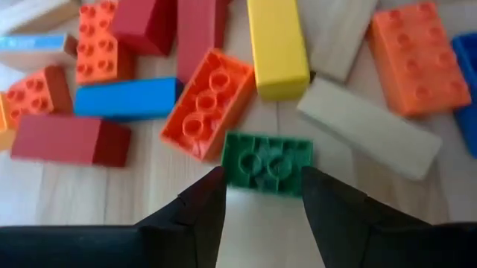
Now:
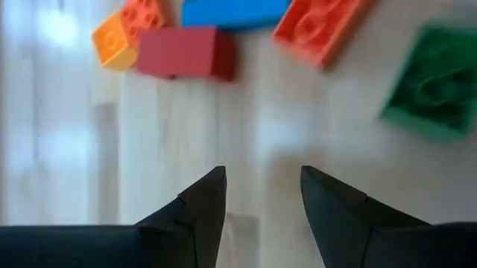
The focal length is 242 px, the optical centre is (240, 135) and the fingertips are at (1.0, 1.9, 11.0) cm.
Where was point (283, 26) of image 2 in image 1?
[169, 125]
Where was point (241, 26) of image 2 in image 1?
[130, 117]
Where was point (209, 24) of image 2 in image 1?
[96, 114]
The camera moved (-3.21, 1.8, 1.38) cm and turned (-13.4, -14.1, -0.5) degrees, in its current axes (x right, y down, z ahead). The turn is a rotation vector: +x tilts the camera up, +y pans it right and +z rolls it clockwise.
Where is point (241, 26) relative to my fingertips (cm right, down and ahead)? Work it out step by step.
Match in image 1: (130, 117)
Lens distortion: small
With the camera's turn undone = (130, 117) rotated by (13.4, 14.1, 0.5) degrees = (193, 61)
Shift in x = 193 - 241 = -48 px
Pixels from centre = 193 - 240 = -47 px
Depth = (focal length · move right - pixels from centre · move ahead) / shift = (242 · (-3.21) - (-47) · 1.38) / (-48) = (-776.82 - (-64.86)) / (-48) = -711.96 / (-48) = 14.8 cm
Right of the camera = (x - centre x) · depth / focal length = (241 - 240) · 14.8 / 242 = 0.1 cm
Down from the camera = (y - centre y) · depth / focal length = (26 - 135) · 14.8 / 242 = -6.7 cm
From the fingertips = (right, down, depth) - fingertips = (0.1, -6.7, 14.8) - (1.0, 1.9, 11.0) = (-0.9, -8.6, 3.8) cm
Between the fingers? no
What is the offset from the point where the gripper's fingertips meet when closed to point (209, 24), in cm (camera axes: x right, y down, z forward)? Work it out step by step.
Match in image 1: (96, 114)
Lens distortion: small
With the camera's turn undone = (96, 114) rotated by (13.4, 14.1, 0.5) degrees = (164, 59)
Shift in x = 164 - 209 = -45 px
Pixels from centre = 164 - 240 = -76 px
Depth = (focal length · move right - pixels from centre · move ahead) / shift = (242 · (-3.21) - (-76) · 1.38) / (-45) = (-776.82 - (-104.88)) / (-45) = -671.94 / (-45) = 14.9 cm
Right of the camera = (x - centre x) · depth / focal length = (209 - 240) · 14.9 / 242 = -1.9 cm
Down from the camera = (y - centre y) · depth / focal length = (24 - 135) · 14.9 / 242 = -6.8 cm
From the fingertips = (right, down, depth) - fingertips = (-1.9, -6.8, 14.9) - (1.0, 1.9, 11.0) = (-2.9, -8.7, 3.9) cm
Between the fingers? no
